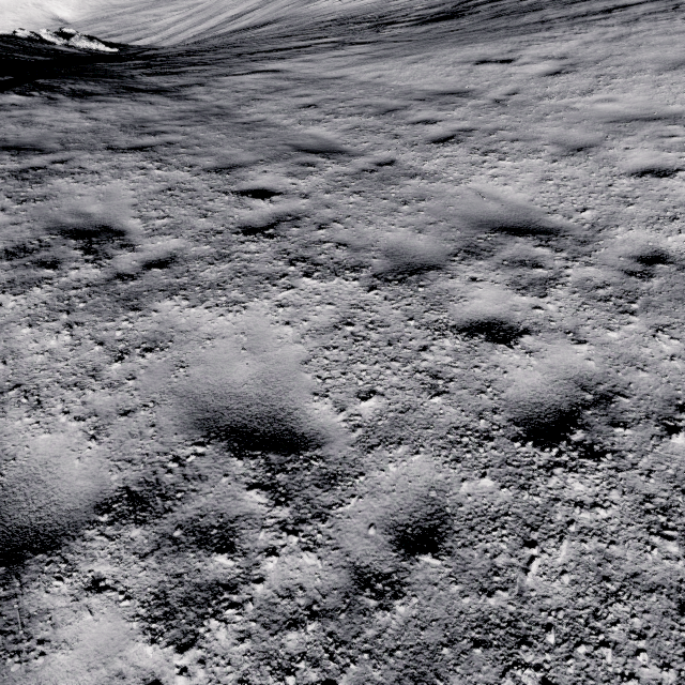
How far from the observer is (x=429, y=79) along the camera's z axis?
8.99 m

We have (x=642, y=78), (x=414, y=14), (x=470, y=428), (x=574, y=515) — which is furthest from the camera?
(x=414, y=14)

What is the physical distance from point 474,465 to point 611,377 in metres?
1.53

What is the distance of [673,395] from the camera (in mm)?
2811

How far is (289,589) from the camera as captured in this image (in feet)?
6.95

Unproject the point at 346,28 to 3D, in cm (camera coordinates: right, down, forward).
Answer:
(19, -1618, 1764)

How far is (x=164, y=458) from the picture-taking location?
2668mm

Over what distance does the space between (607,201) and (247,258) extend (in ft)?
16.1

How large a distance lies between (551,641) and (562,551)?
1.59ft

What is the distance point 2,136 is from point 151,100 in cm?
401

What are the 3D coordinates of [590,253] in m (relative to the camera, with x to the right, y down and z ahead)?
(2.95, -1.06, 4.08)

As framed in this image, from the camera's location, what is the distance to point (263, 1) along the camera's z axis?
153ft

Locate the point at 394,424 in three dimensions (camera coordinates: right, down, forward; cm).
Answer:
(42, 67, 279)

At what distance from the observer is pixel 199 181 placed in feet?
18.7

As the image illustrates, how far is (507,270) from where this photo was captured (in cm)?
394

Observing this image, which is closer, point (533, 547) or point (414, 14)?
point (533, 547)

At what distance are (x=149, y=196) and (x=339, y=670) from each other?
6.17 metres

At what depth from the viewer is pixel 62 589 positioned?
2160mm

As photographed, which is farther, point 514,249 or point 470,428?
point 514,249

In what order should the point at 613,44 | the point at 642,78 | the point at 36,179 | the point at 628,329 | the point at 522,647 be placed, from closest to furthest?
the point at 522,647 < the point at 628,329 < the point at 36,179 < the point at 642,78 < the point at 613,44

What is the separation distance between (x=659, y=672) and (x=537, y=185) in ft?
17.7

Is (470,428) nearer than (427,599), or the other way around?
(427,599)

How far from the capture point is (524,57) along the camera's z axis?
8898 mm
